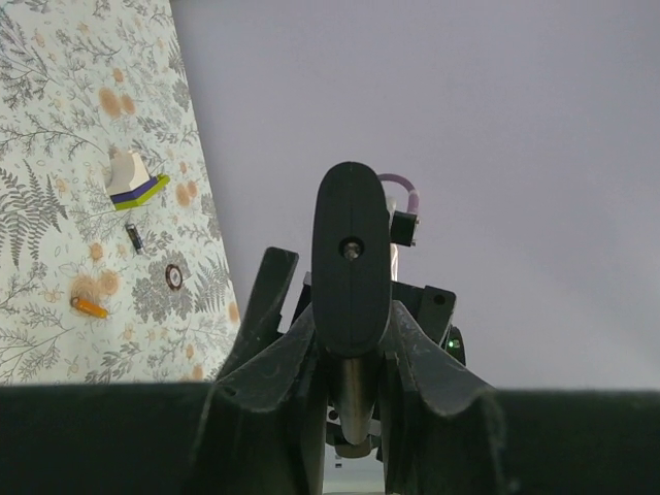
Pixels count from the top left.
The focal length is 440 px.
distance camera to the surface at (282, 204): 87 cm
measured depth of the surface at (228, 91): 86 cm
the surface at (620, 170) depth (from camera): 74 cm
